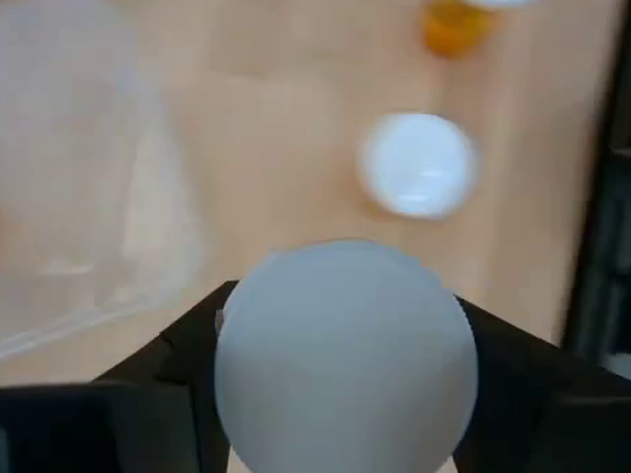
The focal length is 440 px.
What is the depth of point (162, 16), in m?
0.264
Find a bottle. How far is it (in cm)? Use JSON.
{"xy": [467, 6], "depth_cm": 20.7}
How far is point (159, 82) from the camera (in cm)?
26.1
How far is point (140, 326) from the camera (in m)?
0.252
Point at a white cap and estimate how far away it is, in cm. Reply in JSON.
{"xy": [418, 167], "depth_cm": 18.5}
